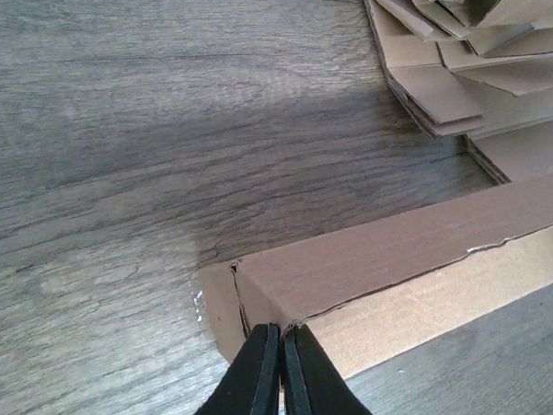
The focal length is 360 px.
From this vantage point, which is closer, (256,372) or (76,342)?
(256,372)

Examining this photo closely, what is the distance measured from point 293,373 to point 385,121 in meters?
0.237

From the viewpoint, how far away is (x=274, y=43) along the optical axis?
24.6 cm

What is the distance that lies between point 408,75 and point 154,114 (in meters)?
0.182

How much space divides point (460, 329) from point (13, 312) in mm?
285

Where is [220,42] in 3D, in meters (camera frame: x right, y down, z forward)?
(-0.036, -0.106, 0.233)

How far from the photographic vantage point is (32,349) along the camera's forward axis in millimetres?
176

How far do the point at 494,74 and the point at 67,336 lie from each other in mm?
337

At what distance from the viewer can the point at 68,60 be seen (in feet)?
0.661

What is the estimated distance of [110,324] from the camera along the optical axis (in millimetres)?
189

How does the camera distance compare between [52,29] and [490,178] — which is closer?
[52,29]

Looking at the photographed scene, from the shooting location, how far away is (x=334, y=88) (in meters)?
0.257

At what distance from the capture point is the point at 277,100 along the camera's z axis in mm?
241

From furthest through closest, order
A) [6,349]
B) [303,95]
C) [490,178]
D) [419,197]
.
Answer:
[490,178] > [419,197] > [303,95] > [6,349]

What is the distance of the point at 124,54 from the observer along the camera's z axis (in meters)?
0.212

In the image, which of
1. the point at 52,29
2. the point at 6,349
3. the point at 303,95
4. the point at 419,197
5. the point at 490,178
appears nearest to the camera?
the point at 6,349

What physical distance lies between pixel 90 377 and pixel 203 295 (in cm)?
6.9

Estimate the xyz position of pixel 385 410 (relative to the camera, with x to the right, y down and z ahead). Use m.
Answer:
(0.073, 0.135, 0.235)

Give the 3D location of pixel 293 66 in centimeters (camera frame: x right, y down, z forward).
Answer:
(1.2, -9.7, 24.9)

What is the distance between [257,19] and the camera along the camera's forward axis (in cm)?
24.4

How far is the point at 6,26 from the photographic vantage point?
0.194 m

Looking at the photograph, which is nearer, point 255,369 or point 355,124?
point 255,369

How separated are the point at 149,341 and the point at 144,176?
9.2cm
